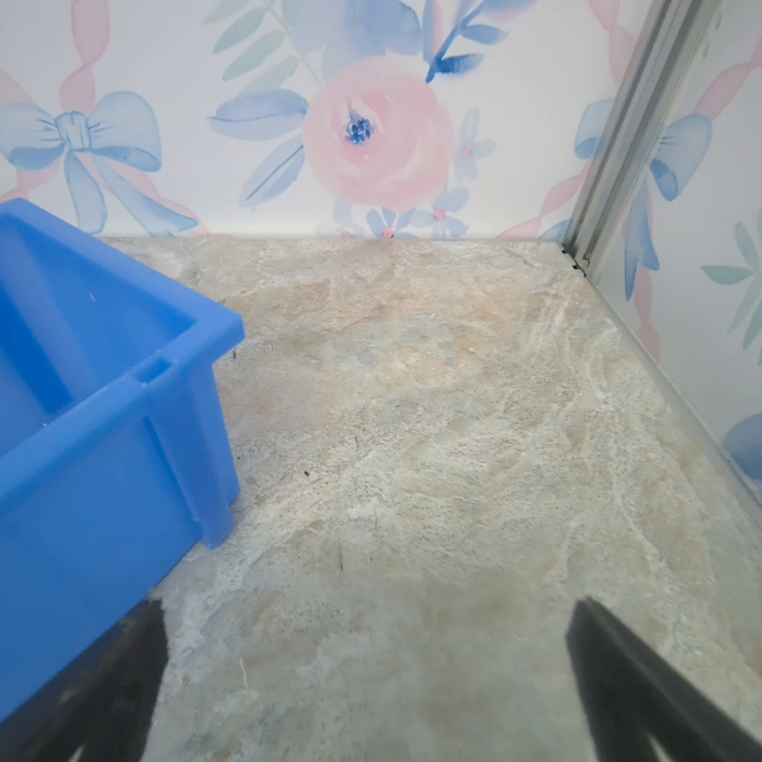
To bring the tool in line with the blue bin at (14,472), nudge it left.
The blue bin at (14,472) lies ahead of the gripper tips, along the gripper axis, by 2.9 cm.
